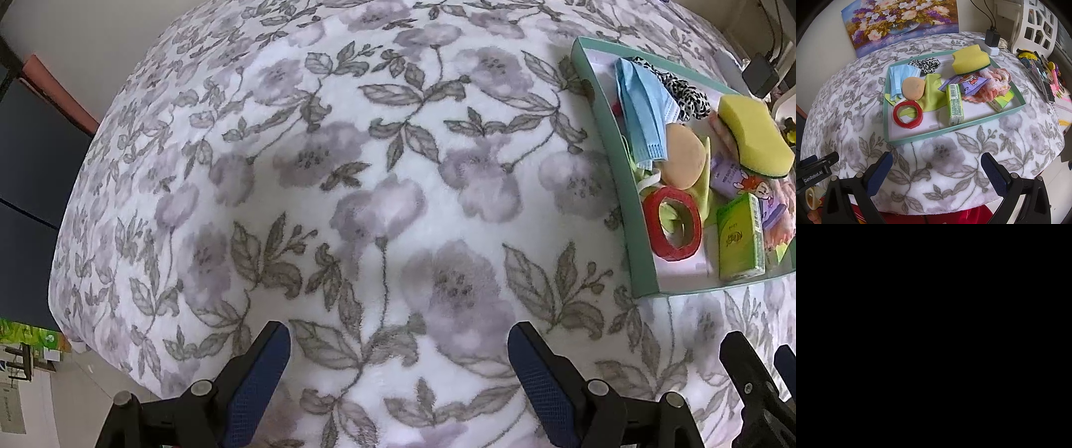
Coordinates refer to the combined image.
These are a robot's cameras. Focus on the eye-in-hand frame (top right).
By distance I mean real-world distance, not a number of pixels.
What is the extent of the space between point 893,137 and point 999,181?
187 millimetres

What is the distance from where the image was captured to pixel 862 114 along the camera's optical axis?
0.759 feet

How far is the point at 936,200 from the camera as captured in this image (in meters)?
0.136

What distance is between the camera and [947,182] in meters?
0.151

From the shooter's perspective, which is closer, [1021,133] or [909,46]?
[1021,133]

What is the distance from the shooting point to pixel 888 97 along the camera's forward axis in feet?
0.686

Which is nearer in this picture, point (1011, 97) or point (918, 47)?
point (1011, 97)

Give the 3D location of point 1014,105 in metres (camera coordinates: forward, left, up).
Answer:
(0.199, -0.186, 0.039)

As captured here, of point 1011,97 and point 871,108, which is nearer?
point 1011,97

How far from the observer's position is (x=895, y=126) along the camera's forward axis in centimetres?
20.5

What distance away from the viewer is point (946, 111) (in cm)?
20.8

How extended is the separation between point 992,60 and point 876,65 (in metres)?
0.414

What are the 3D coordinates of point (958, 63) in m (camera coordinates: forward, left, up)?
(0.180, -0.045, 0.112)

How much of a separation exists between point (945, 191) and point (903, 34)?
64.2 centimetres

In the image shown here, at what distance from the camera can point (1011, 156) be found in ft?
0.507

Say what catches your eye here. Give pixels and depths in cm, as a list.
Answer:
- fleecy floral blanket (942, 172): 15.9 cm
- spongy yellow block (969, 59): 17.1 cm

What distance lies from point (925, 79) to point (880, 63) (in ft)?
0.932

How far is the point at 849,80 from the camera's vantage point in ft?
1.015
